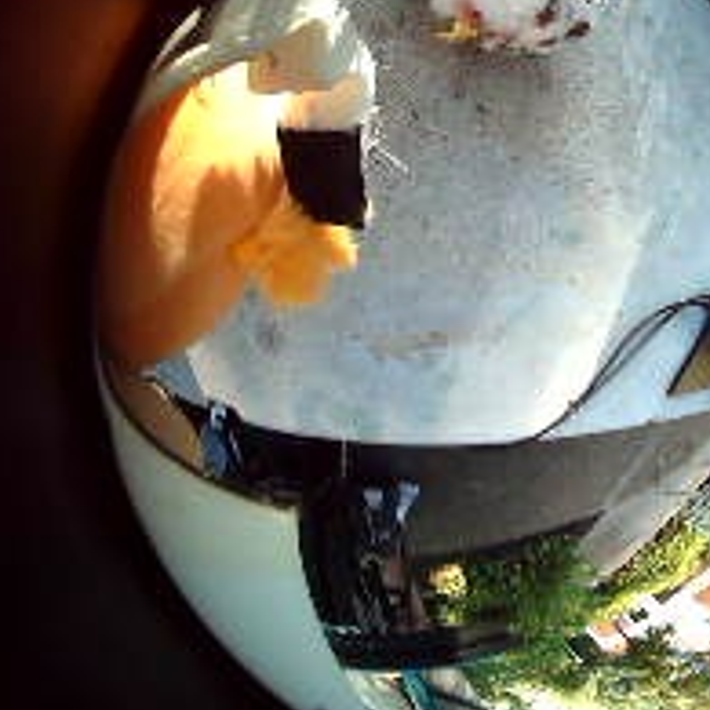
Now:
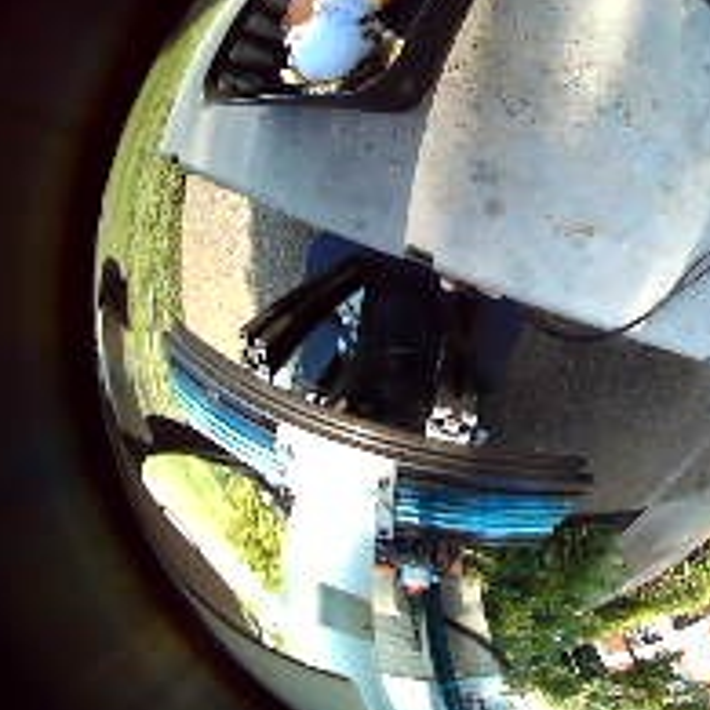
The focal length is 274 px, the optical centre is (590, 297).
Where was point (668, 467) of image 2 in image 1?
[618, 471]
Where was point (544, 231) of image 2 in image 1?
[362, 357]
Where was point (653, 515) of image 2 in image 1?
[612, 514]
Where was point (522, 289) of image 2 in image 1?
[363, 433]
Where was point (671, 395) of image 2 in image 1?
hidden
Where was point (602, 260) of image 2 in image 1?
[470, 374]
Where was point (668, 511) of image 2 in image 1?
[626, 508]
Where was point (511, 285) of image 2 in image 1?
[346, 432]
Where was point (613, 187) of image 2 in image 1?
[464, 260]
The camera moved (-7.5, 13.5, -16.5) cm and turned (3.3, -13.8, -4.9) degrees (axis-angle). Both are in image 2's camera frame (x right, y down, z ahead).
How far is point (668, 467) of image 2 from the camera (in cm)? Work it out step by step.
In image 1: (618, 471)
Lens distortion: too large to triangulate
Depth by eye ≈ 175.4 cm
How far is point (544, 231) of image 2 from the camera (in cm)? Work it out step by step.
In image 1: (362, 357)
Lens distortion: too large to triangulate
Depth by eye ≈ 36.9 cm
